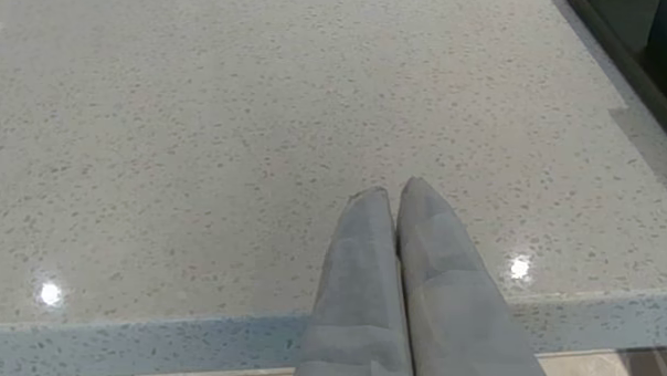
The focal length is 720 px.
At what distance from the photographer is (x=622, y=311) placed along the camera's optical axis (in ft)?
1.042

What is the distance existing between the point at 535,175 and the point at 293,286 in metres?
0.151

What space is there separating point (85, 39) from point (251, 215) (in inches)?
9.06

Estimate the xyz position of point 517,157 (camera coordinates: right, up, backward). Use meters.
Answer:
(0.101, 0.016, -0.398)

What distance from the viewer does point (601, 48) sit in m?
0.491

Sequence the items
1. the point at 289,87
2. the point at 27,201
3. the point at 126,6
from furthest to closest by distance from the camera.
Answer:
1. the point at 126,6
2. the point at 289,87
3. the point at 27,201

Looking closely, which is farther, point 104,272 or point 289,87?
point 289,87

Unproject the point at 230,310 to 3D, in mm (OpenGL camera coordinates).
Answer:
(-45, -53, -309)

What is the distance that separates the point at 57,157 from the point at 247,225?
0.408 feet

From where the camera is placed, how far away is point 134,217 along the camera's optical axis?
359mm

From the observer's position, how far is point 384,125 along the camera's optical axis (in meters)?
0.422

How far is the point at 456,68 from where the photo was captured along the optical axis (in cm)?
47.3

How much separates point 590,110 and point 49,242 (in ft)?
1.029

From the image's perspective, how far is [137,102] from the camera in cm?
44.3

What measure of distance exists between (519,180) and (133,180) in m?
0.205

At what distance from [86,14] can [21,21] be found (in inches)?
1.83

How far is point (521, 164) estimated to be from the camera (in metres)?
0.393

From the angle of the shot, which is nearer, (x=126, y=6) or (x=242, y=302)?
(x=242, y=302)

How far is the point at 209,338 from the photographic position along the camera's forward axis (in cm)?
30.9

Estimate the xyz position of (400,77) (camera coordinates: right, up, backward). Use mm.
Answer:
(42, 69, -464)

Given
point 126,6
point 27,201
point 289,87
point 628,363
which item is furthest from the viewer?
point 628,363

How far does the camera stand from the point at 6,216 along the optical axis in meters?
0.359
